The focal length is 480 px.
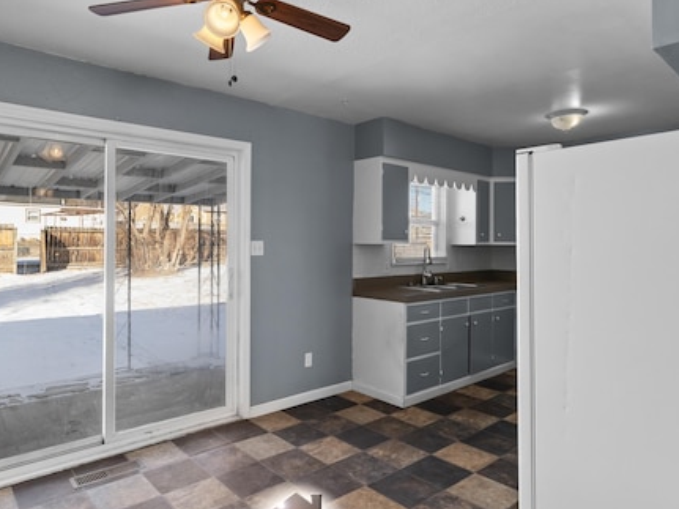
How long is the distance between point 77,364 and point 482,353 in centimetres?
376

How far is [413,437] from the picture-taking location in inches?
140

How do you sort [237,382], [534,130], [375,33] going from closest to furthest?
[375,33] → [237,382] → [534,130]

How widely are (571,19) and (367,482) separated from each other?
2.74m

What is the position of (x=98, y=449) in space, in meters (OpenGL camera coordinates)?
(-1.58, -1.27, -3.07)

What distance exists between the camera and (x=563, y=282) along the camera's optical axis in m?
2.22

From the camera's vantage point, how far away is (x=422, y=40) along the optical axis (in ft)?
9.13

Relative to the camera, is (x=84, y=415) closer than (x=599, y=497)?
No

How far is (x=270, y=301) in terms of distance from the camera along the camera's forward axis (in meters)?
3.97

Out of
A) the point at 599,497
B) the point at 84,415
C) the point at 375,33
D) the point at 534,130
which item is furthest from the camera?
the point at 534,130

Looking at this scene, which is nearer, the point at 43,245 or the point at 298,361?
the point at 43,245

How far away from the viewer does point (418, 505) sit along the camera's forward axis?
2633 mm

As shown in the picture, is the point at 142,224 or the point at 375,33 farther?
the point at 142,224

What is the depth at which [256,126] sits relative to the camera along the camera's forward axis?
3861 mm

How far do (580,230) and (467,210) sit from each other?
366 cm

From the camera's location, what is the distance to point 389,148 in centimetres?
448

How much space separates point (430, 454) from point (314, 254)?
1877 mm

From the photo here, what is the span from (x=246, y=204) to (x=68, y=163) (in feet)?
4.19

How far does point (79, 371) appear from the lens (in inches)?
123

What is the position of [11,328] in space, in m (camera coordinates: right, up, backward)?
(-2.02, -0.46, -2.86)

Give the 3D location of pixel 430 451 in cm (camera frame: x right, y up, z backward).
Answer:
(61, -132, -331)

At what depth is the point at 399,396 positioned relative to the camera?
165 inches

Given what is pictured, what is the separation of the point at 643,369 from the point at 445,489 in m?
1.35
